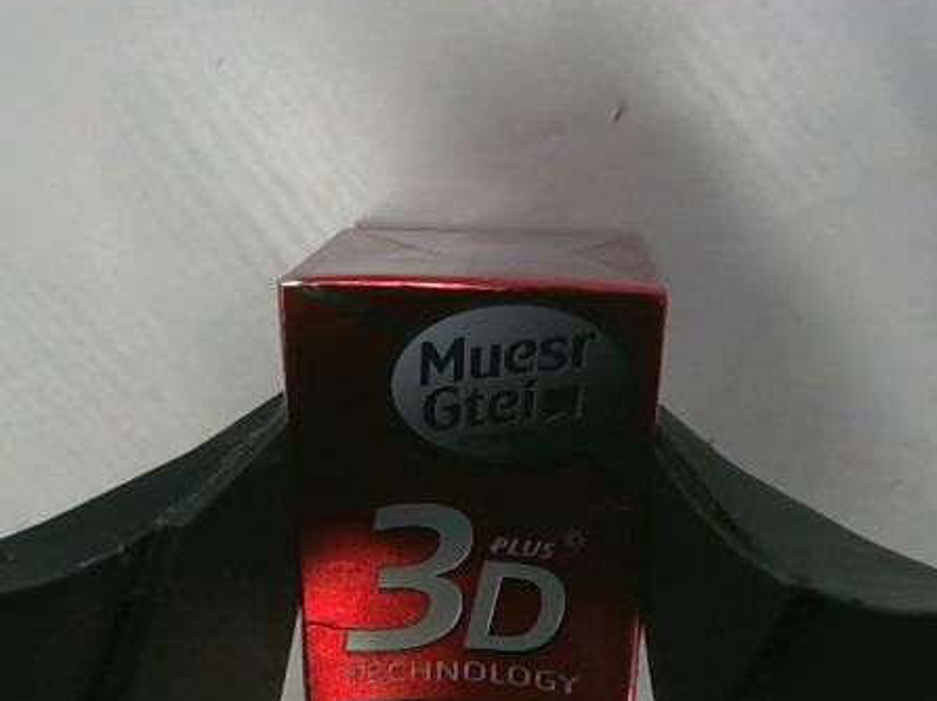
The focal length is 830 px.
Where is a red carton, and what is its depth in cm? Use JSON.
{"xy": [469, 370], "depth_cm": 11.4}
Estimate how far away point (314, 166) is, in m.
0.16
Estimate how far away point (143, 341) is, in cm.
17.0
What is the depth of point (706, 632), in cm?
9.3
